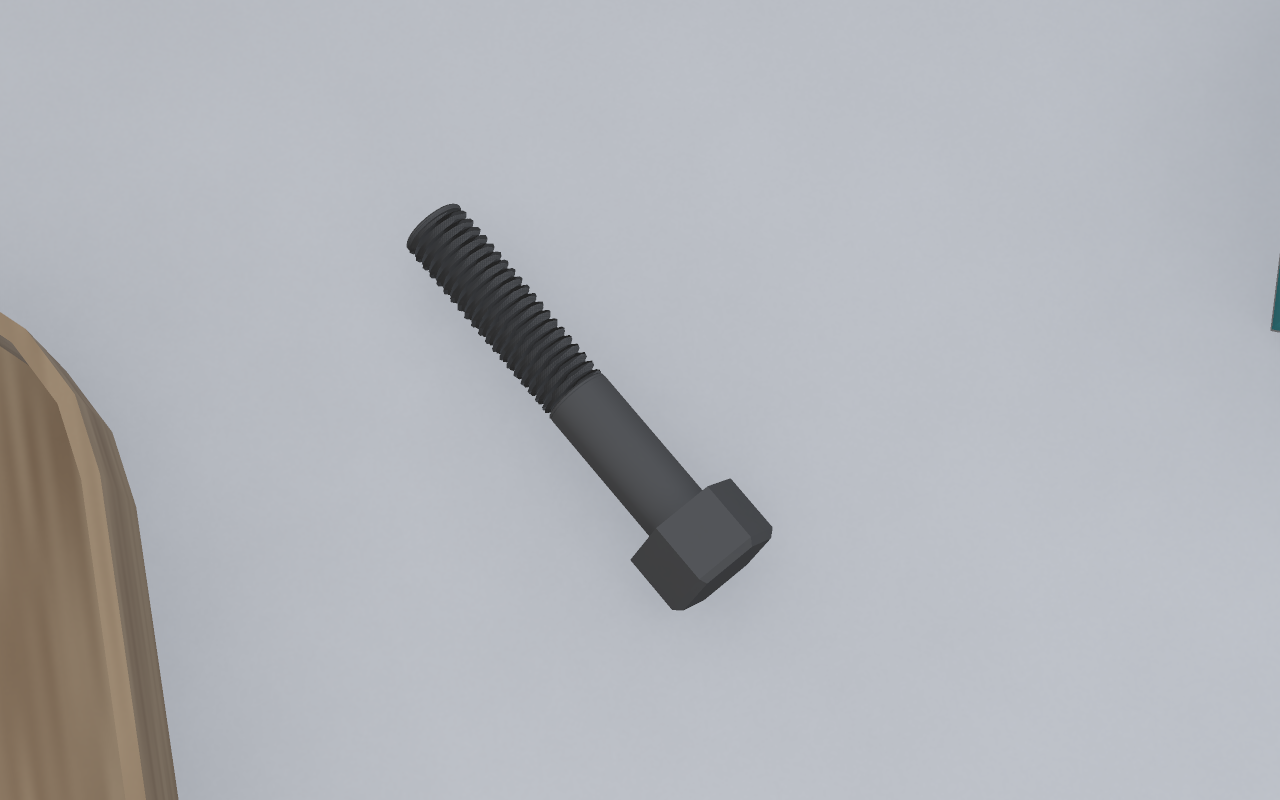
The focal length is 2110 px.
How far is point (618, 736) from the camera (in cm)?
29.1
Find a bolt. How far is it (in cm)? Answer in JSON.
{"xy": [596, 419], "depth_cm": 28.9}
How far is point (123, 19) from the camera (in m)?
0.318
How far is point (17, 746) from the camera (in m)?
0.287
